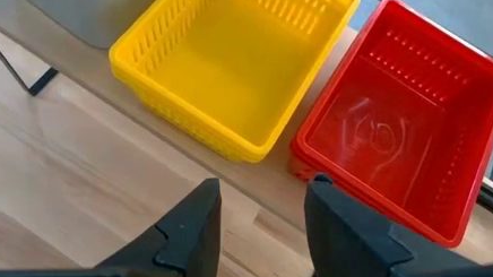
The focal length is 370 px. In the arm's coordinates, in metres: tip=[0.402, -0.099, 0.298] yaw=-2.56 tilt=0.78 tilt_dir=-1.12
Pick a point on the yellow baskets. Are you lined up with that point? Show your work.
Yellow baskets: pixel (235, 44)
Spot straight below the gripper: (204, 262)
Gap right in the picture ~ 0.011 m
Gap up in the picture ~ 0.165 m
Picture right, in the arm's axes = (cos(yaw), sin(yaw)) = (cos(-2.56), sin(-2.56)) = (-0.836, -0.549)
Picture up, in the arm's axes = (-sin(yaw), cos(yaw)) = (0.549, -0.836)
Move = gap right * picture right + gap up * picture up = 0.011 * (-0.836, -0.549) + 0.165 * (0.549, -0.836) = (0.081, -0.144) m
Goal = tip + move = (0.402, -0.099) + (0.081, -0.144) = (0.483, -0.243) m
Distance to move = sqrt(0.081**2 + (-0.144)**2) = 0.165 m
Lined up (within 0.02 m)? 0.165 >= 0.02, so no
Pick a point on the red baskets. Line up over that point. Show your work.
Red baskets: pixel (405, 123)
Spot straight below the gripper: (204, 262)
Gap right in the picture ~ 0.159 m
Gap up in the picture ~ 0.104 m
Picture right, in the arm's axes = (cos(yaw), sin(yaw)) = (cos(-2.56), sin(-2.56)) = (-0.836, -0.549)
Picture up, in the arm's axes = (-sin(yaw), cos(yaw)) = (0.549, -0.836)
Move = gap right * picture right + gap up * picture up = 0.159 * (-0.836, -0.549) + 0.104 * (0.549, -0.836) = (-0.076, -0.174) m
Goal = tip + move = (0.402, -0.099) + (-0.076, -0.174) = (0.326, -0.273) m
Distance to move = sqrt((-0.076)**2 + (-0.174)**2) = 0.190 m
Already lined up (within 0.02 m)? 0.190 >= 0.02, so no
